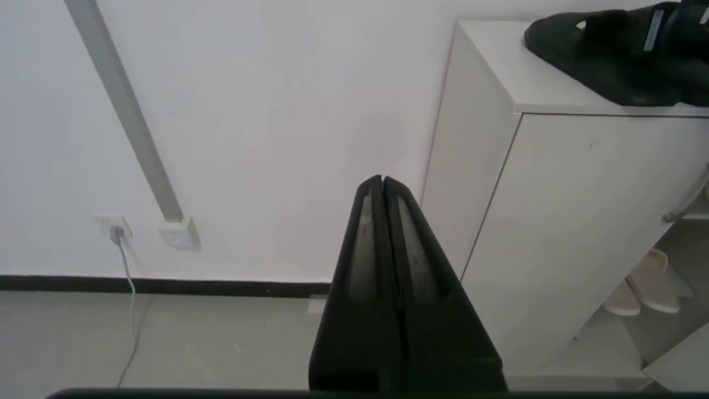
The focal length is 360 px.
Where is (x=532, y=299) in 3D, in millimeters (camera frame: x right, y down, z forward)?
(270, 144, 543)

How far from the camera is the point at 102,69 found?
0.581 m

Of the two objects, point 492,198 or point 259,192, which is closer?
point 492,198

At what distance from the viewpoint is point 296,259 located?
91.9 centimetres

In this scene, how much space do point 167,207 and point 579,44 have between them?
77.5 centimetres

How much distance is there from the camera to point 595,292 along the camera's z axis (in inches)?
21.17

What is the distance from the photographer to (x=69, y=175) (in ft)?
2.468

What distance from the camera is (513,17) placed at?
52.7 cm

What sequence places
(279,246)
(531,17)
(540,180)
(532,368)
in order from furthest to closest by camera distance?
(279,246) > (532,368) > (531,17) > (540,180)

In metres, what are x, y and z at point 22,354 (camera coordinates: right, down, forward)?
(-0.824, 0.377, 0.910)

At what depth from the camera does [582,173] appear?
1.218 ft

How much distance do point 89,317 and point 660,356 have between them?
135.0 centimetres

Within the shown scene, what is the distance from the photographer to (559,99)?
331 millimetres

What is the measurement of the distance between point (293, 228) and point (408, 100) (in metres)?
0.397

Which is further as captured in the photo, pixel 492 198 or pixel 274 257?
pixel 274 257

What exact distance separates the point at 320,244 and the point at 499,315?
0.442 m

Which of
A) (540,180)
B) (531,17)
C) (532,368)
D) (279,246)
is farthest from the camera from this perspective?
(279,246)

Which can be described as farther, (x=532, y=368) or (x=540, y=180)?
(x=532, y=368)

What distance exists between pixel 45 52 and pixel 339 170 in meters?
0.518

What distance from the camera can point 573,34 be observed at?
42.1 cm

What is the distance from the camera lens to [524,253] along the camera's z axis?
1.508ft

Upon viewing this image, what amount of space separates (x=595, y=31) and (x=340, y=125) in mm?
390

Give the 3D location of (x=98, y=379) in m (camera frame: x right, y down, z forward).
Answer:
(-0.605, 0.419, 0.863)
